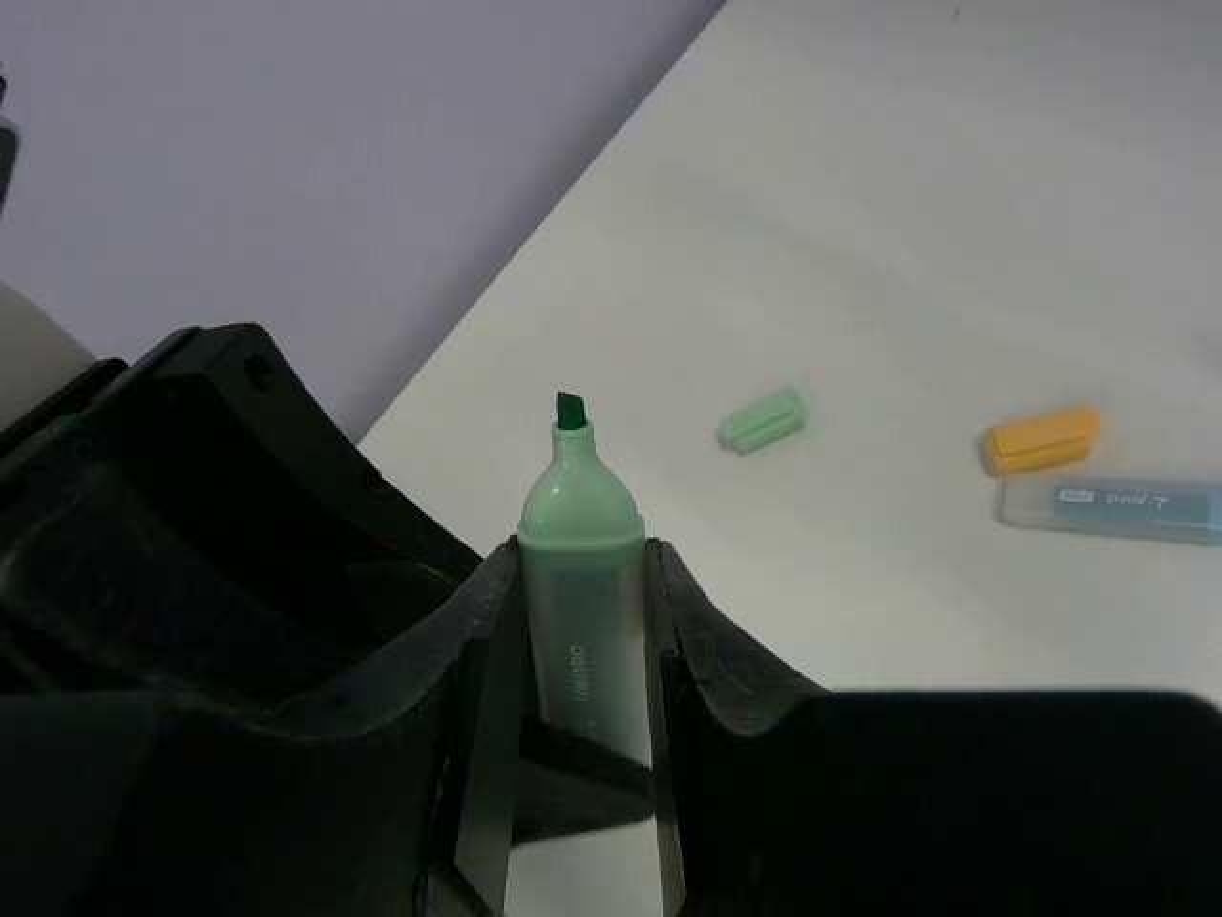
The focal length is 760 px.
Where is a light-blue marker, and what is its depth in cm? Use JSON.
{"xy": [1165, 511], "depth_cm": 30.0}
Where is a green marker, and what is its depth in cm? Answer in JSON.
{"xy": [583, 526], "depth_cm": 13.3}
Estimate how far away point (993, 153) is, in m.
0.412
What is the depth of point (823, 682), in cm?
35.2
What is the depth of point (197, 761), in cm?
3.7
